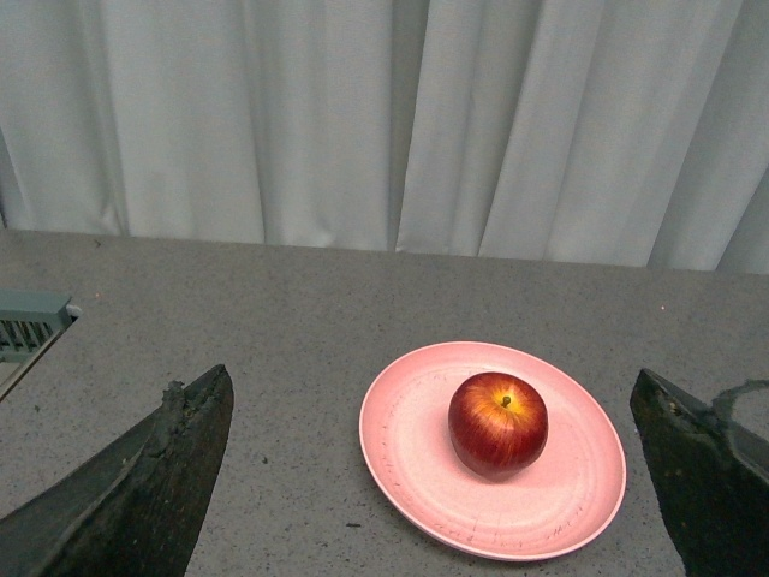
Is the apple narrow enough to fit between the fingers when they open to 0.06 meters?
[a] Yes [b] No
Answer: b
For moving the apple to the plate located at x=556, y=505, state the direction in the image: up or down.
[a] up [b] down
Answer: b
